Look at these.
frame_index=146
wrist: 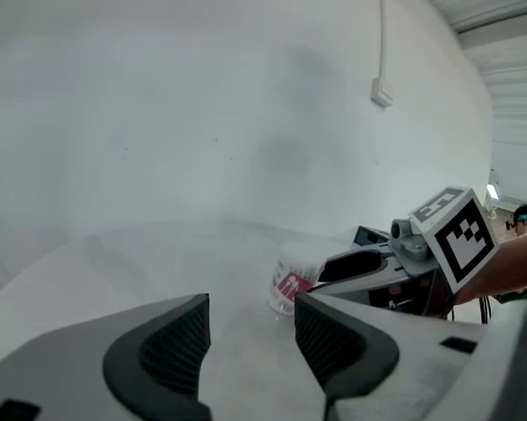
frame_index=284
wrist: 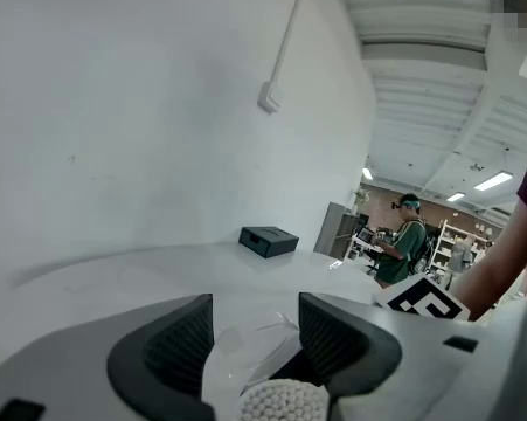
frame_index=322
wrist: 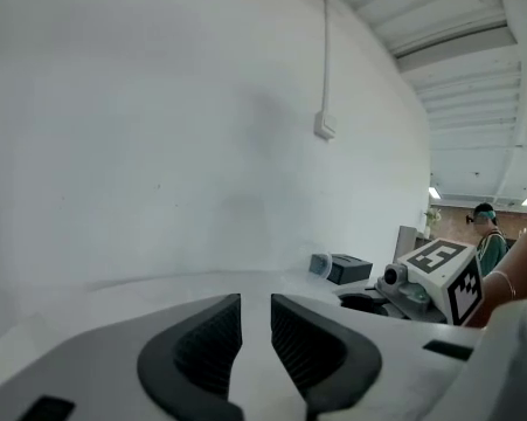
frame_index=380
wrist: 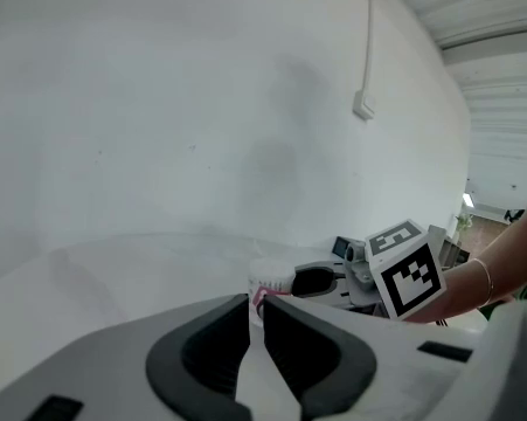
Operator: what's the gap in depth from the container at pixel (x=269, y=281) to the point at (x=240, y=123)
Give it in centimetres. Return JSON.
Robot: {"result_cm": 26.7}
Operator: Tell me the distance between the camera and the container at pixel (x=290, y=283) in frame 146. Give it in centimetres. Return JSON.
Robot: {"result_cm": 18.6}
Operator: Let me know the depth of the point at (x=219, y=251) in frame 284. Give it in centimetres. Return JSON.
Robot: {"result_cm": 59.0}
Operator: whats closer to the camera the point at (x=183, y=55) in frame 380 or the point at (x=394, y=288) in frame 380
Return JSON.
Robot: {"result": "point at (x=394, y=288) in frame 380"}
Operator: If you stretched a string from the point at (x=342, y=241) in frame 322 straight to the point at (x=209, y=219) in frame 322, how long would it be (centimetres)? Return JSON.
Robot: {"result_cm": 63.1}
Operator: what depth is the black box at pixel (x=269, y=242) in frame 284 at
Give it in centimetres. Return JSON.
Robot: {"result_cm": 65.2}
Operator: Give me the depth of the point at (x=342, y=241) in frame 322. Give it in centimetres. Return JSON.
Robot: {"result_cm": 80.0}
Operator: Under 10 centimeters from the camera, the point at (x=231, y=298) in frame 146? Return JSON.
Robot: {"result": false}
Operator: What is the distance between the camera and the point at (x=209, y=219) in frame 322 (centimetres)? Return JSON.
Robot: {"result_cm": 48.2}
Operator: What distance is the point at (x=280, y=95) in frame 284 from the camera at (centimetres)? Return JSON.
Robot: {"result_cm": 60.1}
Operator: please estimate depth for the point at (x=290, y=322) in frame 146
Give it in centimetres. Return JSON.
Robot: {"result_cm": 18.8}
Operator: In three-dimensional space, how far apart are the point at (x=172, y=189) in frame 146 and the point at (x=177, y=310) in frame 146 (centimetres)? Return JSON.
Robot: {"result_cm": 43.0}
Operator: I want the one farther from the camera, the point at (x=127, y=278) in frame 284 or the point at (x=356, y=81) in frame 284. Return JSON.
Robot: {"result": "point at (x=356, y=81) in frame 284"}
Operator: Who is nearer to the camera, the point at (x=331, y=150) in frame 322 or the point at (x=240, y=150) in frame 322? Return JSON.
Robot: {"result": "point at (x=240, y=150) in frame 322"}
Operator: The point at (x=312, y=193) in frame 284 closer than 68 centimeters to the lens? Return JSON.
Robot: {"result": false}
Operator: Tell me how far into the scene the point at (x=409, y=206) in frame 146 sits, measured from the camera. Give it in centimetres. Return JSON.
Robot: {"result_cm": 72.0}
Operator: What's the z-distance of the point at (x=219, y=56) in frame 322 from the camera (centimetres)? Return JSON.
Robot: {"result_cm": 43.6}
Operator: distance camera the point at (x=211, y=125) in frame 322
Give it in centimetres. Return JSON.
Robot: {"result_cm": 45.7}
